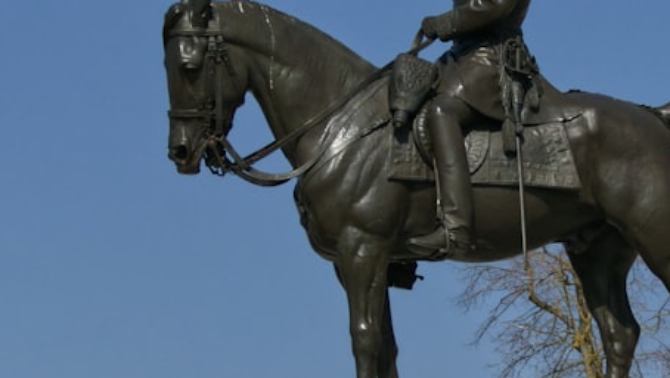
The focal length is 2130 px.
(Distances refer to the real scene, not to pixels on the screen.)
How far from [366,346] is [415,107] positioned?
142 centimetres

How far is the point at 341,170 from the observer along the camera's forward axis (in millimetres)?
12470

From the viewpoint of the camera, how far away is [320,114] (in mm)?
12716

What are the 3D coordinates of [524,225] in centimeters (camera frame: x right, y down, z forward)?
(112, 21, 1251)

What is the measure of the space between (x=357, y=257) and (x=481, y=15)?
5.40ft

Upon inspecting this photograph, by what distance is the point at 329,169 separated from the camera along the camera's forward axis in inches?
491

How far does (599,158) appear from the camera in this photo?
41.8 ft

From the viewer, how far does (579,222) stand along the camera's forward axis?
42.4 feet

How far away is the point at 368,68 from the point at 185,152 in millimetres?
1224

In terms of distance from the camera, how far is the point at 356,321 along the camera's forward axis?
12334mm

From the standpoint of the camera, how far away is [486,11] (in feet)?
41.6

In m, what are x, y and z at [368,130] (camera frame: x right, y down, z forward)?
(0.20, -0.34, 12.57)

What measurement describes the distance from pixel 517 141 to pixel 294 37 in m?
1.50

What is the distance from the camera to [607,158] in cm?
1275

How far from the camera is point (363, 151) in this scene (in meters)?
12.5

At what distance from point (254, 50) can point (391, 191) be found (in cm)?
124

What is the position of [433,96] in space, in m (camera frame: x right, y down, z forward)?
(0.58, -0.54, 12.57)

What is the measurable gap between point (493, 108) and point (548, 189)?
587 millimetres
